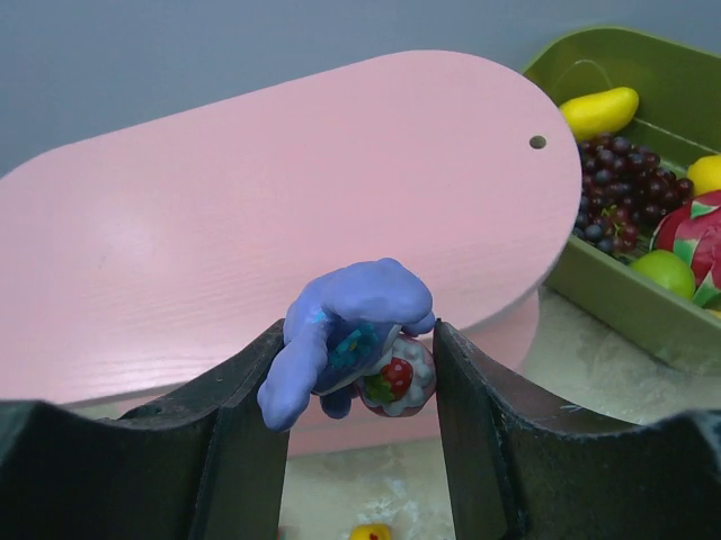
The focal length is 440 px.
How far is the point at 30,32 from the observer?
50.8 centimetres

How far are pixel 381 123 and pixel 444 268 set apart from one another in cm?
9.8

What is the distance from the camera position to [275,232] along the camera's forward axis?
23.6 centimetres

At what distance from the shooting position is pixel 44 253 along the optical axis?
0.875 feet

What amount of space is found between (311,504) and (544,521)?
51.2 cm

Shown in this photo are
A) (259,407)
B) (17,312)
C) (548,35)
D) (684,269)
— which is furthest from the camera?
(548,35)

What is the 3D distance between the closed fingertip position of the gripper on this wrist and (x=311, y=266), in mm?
82

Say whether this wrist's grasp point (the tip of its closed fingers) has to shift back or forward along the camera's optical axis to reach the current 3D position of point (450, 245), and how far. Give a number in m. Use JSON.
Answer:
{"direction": "forward", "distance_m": 0.062}

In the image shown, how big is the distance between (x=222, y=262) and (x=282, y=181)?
0.06 m

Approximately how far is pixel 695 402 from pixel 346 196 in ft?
1.53

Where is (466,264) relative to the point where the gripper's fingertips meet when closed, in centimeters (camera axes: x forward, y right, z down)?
(5.6, 4.6, -2.3)

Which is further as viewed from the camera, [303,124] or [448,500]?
[448,500]

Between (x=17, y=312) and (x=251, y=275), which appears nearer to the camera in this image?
(x=251, y=275)

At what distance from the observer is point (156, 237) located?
252mm

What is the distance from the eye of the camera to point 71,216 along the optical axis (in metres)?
0.27

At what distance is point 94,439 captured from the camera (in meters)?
0.04

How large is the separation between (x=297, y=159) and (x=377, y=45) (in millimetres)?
359

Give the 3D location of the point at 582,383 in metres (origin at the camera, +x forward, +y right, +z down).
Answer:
(0.503, 0.244, 0.122)

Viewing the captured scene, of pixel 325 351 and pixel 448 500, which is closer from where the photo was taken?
pixel 325 351

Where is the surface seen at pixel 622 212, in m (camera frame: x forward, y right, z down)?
(0.521, 0.300, -0.077)

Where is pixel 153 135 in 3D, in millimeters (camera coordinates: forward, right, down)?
(285, -140, -92)

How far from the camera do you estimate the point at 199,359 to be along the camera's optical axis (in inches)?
8.49

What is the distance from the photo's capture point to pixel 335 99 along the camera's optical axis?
26.4cm

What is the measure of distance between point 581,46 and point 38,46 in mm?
653

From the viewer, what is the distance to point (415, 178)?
230mm

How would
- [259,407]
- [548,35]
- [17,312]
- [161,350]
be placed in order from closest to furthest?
[259,407] → [161,350] → [17,312] → [548,35]

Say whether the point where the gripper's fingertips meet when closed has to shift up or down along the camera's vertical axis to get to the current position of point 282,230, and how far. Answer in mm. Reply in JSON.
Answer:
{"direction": "up", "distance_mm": 43}
